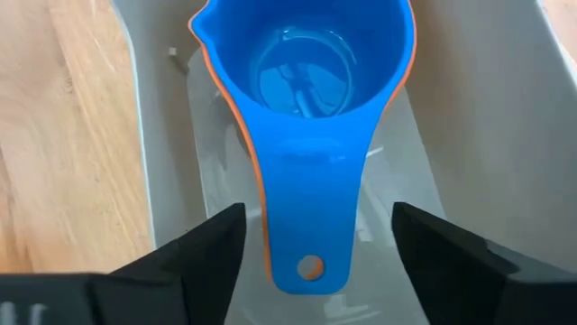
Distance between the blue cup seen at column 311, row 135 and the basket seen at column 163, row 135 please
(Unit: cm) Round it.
They're about 7 centimetres apart.

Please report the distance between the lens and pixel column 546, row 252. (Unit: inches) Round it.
Around 4 inches.

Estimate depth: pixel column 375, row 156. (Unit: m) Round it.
Somewhere near 0.16 metres.

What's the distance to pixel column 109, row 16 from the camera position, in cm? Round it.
I'd say 17 centimetres.

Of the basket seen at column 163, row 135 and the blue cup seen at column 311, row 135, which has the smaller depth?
The blue cup, by the look of it.

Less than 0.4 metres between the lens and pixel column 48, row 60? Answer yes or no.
Yes

